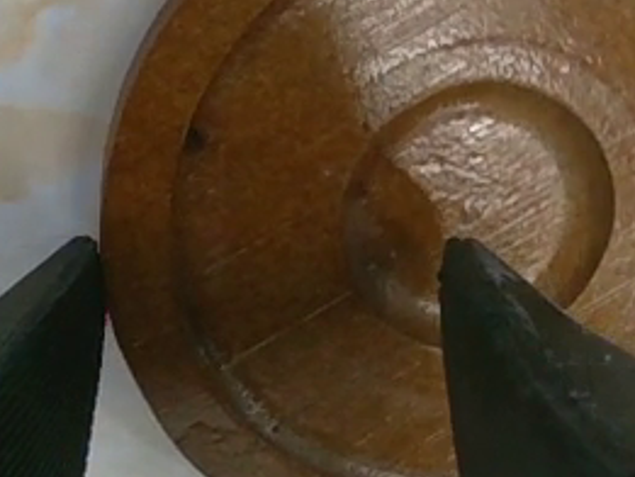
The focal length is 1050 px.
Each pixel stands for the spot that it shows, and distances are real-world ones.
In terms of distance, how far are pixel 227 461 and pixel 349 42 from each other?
64 millimetres

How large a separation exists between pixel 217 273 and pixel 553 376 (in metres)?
0.062

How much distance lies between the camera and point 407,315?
6.12 inches

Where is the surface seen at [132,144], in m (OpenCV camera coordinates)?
(-0.025, -0.013, 0.141)

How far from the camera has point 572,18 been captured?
0.472ft

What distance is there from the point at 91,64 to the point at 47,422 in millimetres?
56

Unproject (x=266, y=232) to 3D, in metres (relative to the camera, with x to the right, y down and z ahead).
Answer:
(-0.007, -0.001, 0.148)

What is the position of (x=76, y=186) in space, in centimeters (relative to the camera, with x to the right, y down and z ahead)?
(-3.5, -0.8, 14.9)

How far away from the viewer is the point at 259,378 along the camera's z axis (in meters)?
0.155

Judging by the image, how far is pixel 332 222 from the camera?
5.87 inches

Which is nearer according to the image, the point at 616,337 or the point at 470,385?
the point at 470,385

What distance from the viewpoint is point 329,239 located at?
150 mm

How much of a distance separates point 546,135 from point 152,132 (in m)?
0.055

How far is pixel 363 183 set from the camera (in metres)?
0.148

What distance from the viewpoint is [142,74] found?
13.8cm

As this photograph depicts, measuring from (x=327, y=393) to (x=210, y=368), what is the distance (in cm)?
1.8

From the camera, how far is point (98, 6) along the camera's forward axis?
5.53 inches

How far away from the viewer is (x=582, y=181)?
0.153m
